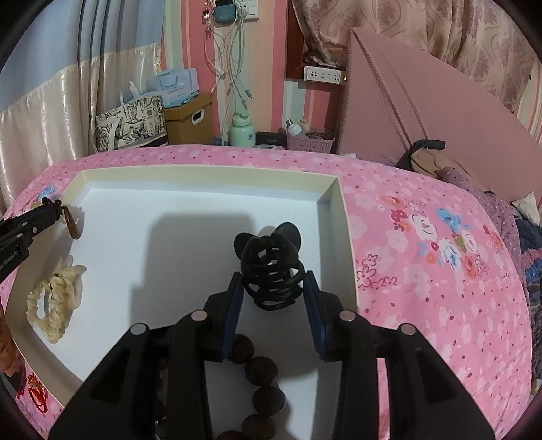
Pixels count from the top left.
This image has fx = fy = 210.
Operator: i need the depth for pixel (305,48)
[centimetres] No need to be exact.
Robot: 59 cm.
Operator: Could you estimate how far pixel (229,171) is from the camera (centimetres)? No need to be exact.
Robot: 19 cm.
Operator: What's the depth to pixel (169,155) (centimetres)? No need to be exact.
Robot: 25 cm.
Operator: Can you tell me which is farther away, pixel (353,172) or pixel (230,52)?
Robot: Pixel (230,52).
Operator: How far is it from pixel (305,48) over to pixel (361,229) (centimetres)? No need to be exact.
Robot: 79 cm.
